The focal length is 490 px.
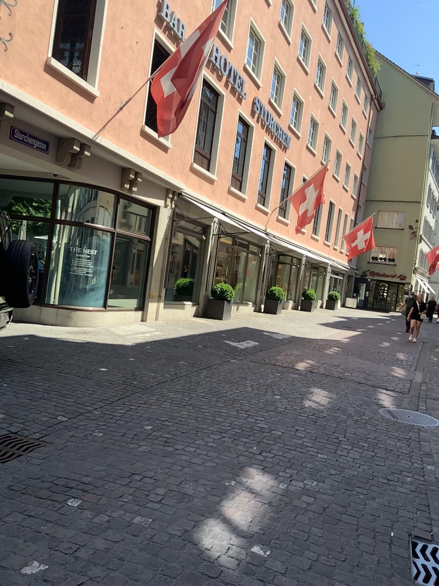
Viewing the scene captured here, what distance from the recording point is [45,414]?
431 centimetres

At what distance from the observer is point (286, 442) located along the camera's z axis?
4.27 meters

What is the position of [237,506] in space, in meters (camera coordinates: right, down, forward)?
(0.10, 1.30, 2.96)

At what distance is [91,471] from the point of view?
126 inches

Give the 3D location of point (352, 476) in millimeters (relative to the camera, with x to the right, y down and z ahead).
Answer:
(1004, 1408, 3732)

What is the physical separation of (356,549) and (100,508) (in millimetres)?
1432

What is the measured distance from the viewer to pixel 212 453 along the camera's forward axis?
377cm

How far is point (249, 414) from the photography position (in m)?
4.95

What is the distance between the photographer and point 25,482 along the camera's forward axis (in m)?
2.94

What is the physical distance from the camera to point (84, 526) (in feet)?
8.20

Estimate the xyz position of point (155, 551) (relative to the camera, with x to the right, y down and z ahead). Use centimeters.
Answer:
(-31, 126, 236)

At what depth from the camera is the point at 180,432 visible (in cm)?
417

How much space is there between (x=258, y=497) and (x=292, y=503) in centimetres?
22

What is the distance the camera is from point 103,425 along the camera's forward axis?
4160 mm
